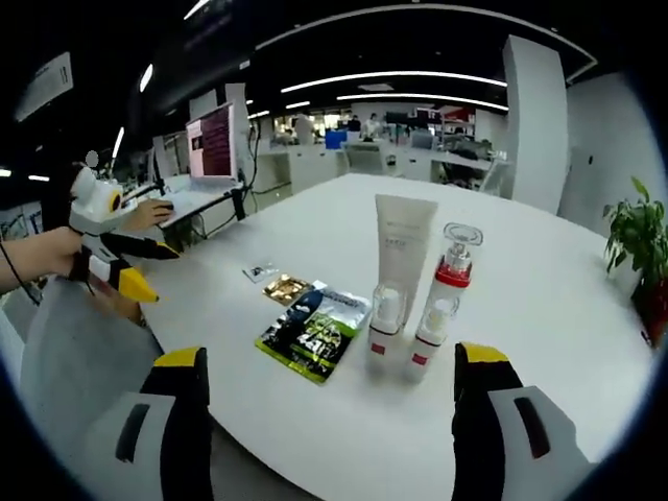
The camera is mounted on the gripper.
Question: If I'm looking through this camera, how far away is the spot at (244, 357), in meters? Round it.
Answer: Approximately 0.26 meters.

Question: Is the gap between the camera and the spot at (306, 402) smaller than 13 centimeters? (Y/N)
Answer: N

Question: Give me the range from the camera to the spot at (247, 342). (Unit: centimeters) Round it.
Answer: The spot at (247, 342) sits about 28 centimeters away.

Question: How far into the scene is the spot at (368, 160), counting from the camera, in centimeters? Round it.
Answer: Estimated at 200 centimeters.

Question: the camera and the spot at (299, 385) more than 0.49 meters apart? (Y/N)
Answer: N

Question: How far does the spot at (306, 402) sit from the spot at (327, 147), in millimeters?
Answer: approx 2983 millimeters

